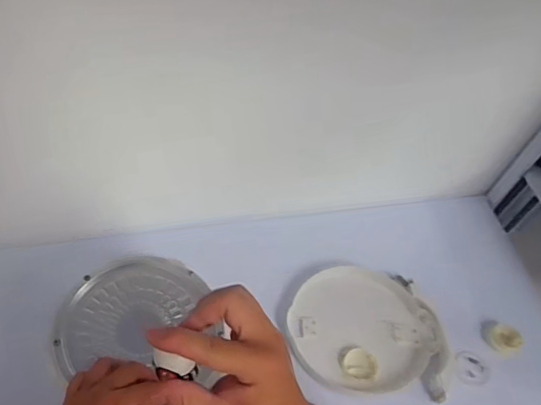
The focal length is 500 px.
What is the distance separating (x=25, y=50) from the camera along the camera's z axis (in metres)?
0.696

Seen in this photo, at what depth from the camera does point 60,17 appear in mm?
702

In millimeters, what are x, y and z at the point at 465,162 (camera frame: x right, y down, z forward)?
(339, -67, 958)

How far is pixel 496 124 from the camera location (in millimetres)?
904

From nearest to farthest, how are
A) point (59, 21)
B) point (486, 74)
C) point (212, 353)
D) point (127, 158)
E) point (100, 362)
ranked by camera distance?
point (212, 353) → point (100, 362) → point (59, 21) → point (127, 158) → point (486, 74)

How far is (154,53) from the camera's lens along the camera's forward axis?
0.748 meters

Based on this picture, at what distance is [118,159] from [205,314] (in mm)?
480

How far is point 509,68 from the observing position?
85.6cm

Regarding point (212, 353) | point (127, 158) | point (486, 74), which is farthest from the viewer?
point (486, 74)

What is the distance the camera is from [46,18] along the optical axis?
0.697 meters

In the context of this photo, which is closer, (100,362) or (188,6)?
(100,362)

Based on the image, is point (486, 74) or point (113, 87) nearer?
point (113, 87)

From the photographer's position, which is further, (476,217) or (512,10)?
(476,217)

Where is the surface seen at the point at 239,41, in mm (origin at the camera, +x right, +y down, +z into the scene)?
(-51, -236, 757)

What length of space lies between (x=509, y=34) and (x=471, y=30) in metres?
0.056

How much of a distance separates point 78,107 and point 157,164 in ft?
0.482

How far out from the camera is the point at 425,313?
0.790 meters

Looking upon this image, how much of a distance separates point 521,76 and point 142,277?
66.2 centimetres

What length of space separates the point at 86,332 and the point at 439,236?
69.8cm

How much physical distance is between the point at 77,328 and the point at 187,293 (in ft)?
0.433

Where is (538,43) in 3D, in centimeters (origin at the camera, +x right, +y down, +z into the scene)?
(38.2, -22.8, 81.5)

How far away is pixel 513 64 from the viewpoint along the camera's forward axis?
0.851 metres

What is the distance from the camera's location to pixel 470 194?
0.966 m
